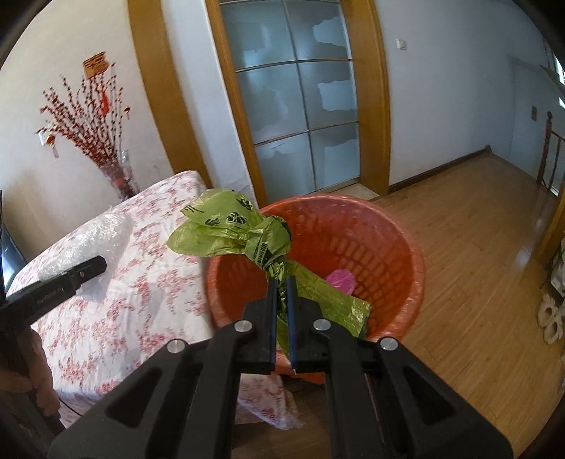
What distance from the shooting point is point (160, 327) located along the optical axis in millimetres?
207

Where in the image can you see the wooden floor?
(477, 265)

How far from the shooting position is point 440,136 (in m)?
1.525

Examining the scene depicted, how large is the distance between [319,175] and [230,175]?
2.684 ft

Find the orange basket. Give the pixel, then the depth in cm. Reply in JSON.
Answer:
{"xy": [406, 247], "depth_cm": 24.9}

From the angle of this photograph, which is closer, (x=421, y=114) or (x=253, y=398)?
(x=253, y=398)

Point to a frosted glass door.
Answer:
(300,106)

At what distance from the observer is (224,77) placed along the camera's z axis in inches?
31.29

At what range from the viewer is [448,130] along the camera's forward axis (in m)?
1.522

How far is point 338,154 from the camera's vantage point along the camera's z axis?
1612mm

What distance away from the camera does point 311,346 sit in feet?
0.226

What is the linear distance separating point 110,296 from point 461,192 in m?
2.363

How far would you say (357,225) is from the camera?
0.354m

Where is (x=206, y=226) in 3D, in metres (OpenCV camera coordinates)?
(-0.047, -0.002, 0.133)

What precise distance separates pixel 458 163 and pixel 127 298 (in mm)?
3035

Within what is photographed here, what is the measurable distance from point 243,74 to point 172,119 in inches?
22.43

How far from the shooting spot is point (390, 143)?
134.3 cm

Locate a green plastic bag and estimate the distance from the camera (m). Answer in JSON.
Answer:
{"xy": [226, 226], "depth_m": 0.133}

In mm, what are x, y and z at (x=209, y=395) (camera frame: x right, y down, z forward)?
(-19, 44, 43)

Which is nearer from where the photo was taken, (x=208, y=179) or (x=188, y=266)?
(x=188, y=266)

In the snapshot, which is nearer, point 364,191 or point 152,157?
point 152,157
